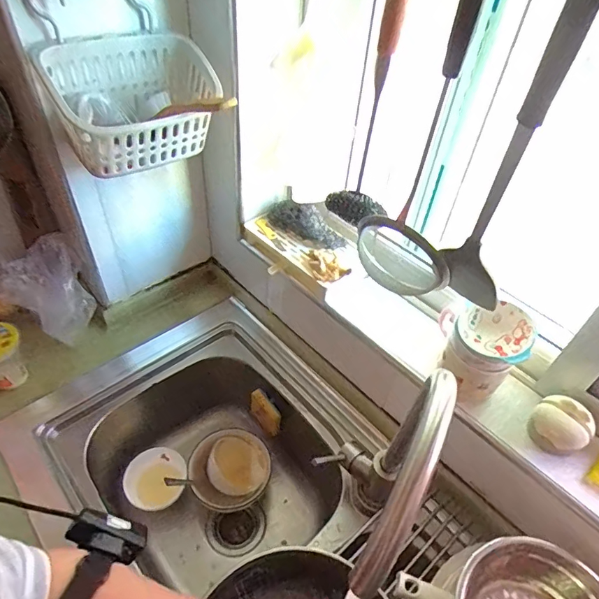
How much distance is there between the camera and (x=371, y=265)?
1.960 feet

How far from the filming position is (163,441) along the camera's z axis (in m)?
0.857

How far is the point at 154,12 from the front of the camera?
623 millimetres

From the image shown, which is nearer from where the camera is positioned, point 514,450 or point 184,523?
point 514,450

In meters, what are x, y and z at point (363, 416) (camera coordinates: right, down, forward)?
(0.109, 0.200, 0.740)

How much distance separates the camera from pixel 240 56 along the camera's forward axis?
0.604 metres

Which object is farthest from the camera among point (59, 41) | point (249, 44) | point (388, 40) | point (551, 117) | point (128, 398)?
point (128, 398)

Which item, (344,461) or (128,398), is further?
(128,398)

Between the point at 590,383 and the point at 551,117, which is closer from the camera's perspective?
the point at 551,117

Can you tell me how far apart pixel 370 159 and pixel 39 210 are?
0.629 meters

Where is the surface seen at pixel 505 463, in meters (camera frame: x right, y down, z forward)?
(0.297, 0.236, 0.626)

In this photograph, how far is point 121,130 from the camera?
53.4 centimetres

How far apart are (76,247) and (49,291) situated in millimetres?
101

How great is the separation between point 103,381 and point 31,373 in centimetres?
12.1

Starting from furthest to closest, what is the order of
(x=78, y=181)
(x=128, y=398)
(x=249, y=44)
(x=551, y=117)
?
(x=128, y=398)
(x=78, y=181)
(x=249, y=44)
(x=551, y=117)

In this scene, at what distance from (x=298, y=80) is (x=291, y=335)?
45.1 cm

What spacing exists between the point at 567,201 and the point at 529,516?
16.80 inches

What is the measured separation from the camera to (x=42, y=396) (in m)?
0.744

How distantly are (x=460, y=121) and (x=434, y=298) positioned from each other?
0.806ft

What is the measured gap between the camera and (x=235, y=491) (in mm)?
794

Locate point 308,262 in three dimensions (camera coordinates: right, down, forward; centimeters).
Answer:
(1.5, -6.1, 72.3)

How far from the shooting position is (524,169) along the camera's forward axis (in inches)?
16.03

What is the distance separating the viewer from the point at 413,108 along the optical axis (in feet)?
1.770
